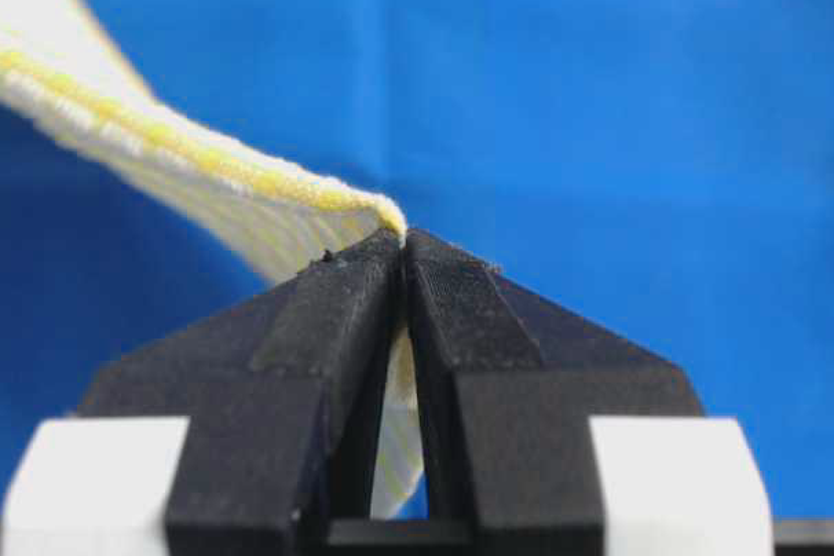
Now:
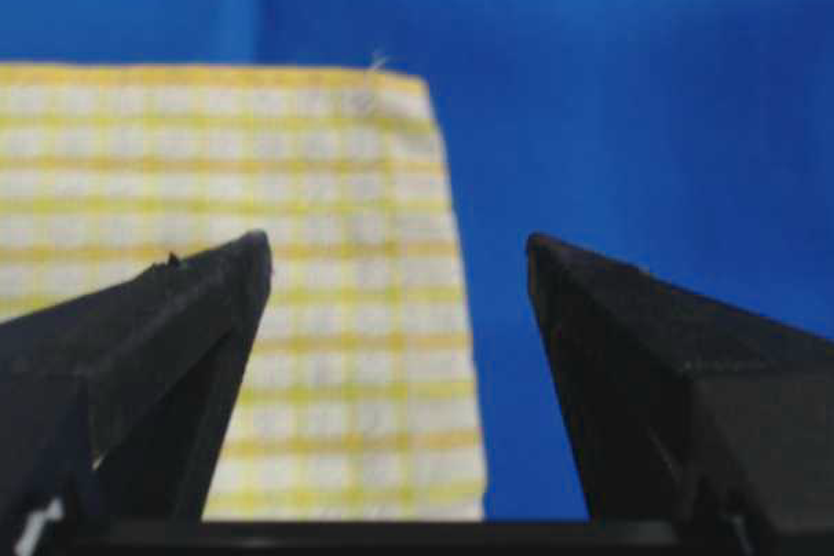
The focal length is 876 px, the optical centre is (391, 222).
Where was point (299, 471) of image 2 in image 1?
hidden
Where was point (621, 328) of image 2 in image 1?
on the gripper
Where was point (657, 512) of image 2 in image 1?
on the gripper
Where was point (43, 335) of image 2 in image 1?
on the gripper
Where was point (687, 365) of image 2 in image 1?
on the gripper
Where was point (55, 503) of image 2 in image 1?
on the gripper
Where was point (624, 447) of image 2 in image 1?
on the gripper
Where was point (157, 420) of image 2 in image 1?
on the gripper
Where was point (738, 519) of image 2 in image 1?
on the gripper
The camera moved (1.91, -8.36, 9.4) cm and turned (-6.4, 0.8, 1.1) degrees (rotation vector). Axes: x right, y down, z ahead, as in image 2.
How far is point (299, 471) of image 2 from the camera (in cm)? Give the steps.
In image 1: hidden, so can't triangulate
Depth: about 22.7 cm
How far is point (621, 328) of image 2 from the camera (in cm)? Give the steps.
In image 1: it moves with the camera, so can't triangulate
Depth: about 11.5 cm
